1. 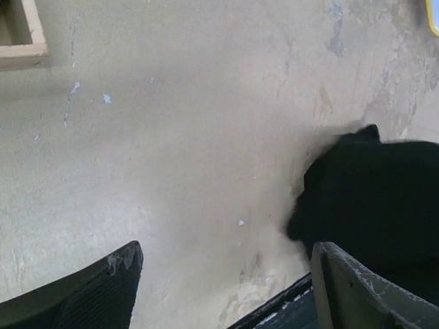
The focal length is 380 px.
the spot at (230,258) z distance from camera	353 millimeters.
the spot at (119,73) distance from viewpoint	280 millimeters.
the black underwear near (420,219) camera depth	248 millimeters.
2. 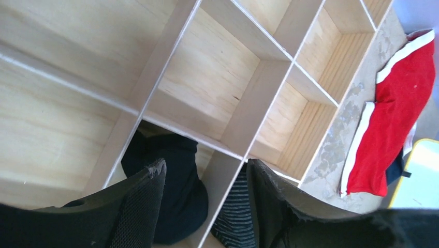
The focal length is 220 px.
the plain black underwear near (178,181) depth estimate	185 millimeters.
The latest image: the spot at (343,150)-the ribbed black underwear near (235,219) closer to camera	The ribbed black underwear near (235,219).
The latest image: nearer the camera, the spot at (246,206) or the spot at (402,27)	The spot at (246,206).
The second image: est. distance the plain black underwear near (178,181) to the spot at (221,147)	47 millimeters.
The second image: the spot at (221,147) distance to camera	200 millimeters.
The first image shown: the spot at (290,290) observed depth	409 millimeters.
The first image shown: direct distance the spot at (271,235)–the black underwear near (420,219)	165 millimeters.
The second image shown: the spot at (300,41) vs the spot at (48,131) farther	The spot at (300,41).
